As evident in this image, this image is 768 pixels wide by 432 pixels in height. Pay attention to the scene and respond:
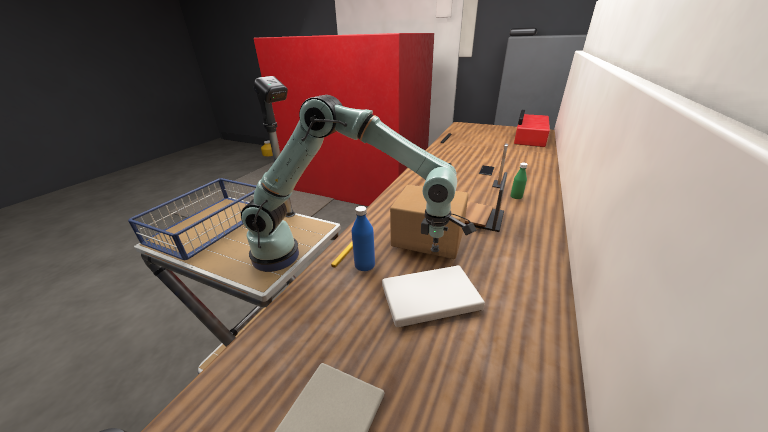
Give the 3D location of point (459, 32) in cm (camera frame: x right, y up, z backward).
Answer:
(86.4, 210.0, -340.2)

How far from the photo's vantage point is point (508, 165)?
1.901 meters

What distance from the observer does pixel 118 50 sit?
14.189 ft

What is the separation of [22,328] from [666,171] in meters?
3.483

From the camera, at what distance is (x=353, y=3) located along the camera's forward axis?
372.5 centimetres

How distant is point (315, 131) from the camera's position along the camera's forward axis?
0.789 metres

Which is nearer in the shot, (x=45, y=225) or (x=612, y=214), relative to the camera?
(x=612, y=214)

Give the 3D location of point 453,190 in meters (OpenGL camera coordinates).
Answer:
(0.166, 0.061, -0.709)

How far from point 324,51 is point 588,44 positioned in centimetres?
210.3

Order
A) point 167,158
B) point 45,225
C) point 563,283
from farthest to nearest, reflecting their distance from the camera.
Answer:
point 167,158, point 45,225, point 563,283

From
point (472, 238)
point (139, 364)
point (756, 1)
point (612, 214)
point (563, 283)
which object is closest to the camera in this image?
point (756, 1)

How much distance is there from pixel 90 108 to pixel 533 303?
5892mm

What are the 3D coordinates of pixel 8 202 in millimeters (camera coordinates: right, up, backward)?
(-4615, 166, -3654)

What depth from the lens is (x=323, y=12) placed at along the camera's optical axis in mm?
3971

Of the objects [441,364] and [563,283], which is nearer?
[441,364]

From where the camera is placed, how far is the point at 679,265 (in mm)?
436

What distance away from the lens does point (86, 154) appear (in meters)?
4.228

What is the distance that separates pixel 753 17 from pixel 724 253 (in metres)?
0.397

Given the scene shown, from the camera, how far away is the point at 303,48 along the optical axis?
2832 mm

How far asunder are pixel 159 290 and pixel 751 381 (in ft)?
9.814

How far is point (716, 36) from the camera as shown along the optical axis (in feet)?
1.778

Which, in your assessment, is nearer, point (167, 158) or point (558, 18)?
point (558, 18)

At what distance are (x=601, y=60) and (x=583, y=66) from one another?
319mm
